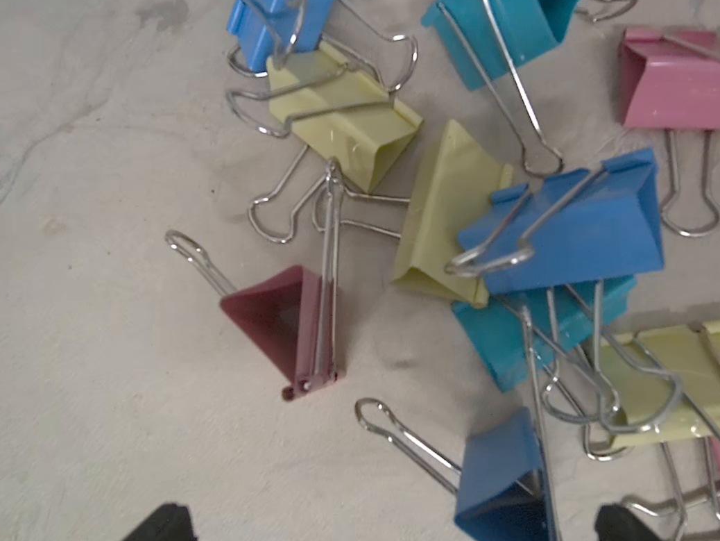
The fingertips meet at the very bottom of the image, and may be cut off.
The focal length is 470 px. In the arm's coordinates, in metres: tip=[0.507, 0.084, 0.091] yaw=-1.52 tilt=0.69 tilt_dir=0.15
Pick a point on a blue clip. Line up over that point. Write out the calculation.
Blue clip: pixel (505, 492)
Going straight down, the gripper lands at: (411, 469)
Gap right in the image ≈ 0.026 m
Gap up in the image ≈ 0.004 m
Image right, in the arm's axes = (cos(yaw), sin(yaw)) = (cos(-1.52), sin(-1.52)) = (0.051, -0.999)
Image up, in the arm's axes = (-sin(yaw), cos(yaw)) = (0.999, 0.051)
Move = gap right * image right + gap up * image up = 0.026 * (0.051, -0.999) + 0.004 * (0.999, 0.051) = (0.005, -0.026) m
New position = tip + move = (0.507, 0.084) + (0.005, -0.026) = (0.512, 0.058) m
Length of the move = sqrt(0.005^2 + (-0.026)^2) = 0.026 m
Lined up already (within 0.02 m)? 0.026 >= 0.02, so no
